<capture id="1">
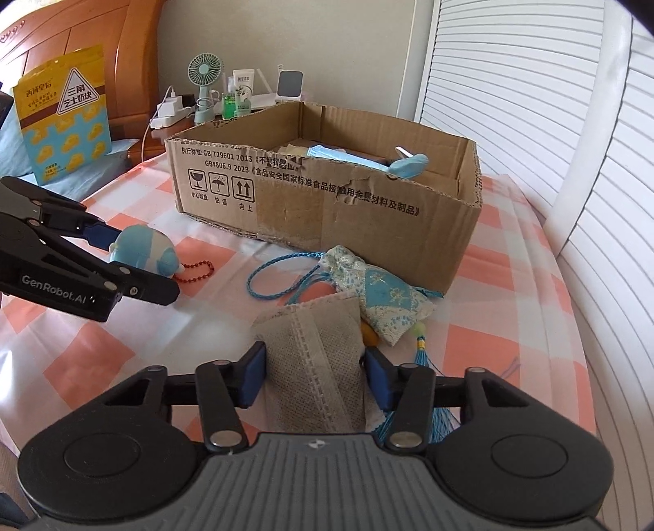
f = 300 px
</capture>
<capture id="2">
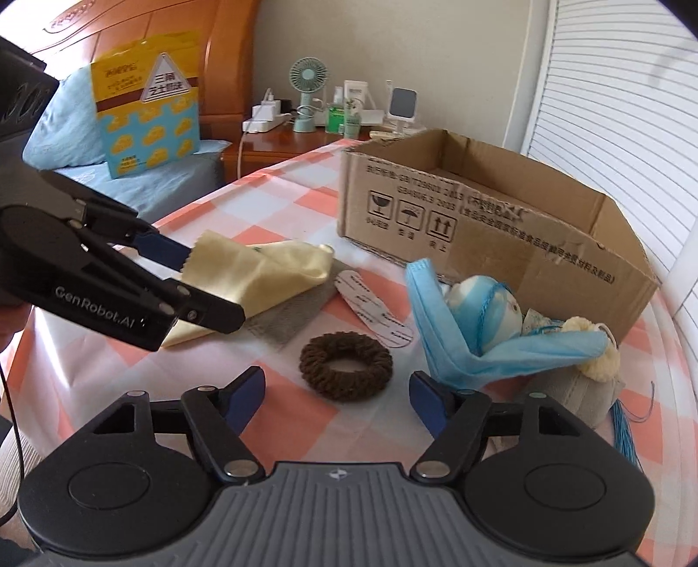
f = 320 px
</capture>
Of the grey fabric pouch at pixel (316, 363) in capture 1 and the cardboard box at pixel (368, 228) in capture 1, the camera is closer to the grey fabric pouch.
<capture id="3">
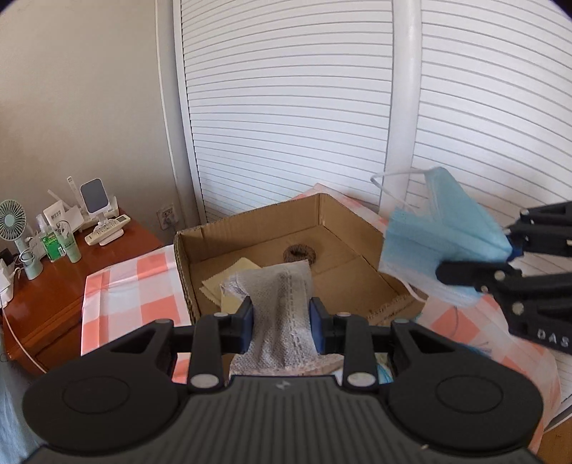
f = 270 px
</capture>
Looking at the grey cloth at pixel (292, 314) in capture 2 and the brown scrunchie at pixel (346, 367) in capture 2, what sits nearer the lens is the brown scrunchie.
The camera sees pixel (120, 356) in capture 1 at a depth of 15.2cm.
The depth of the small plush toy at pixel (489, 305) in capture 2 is 16.0cm.
